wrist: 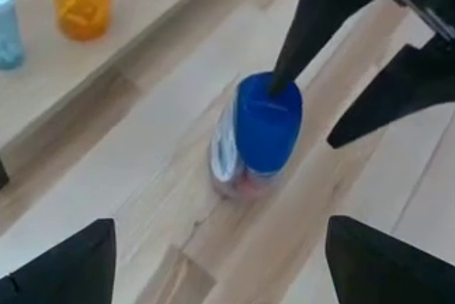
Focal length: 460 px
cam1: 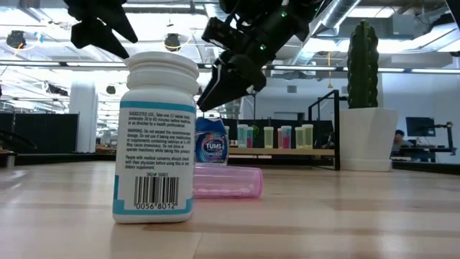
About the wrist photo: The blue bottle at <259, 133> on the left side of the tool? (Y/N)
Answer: N
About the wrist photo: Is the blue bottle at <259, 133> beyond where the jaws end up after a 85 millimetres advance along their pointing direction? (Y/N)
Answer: Y
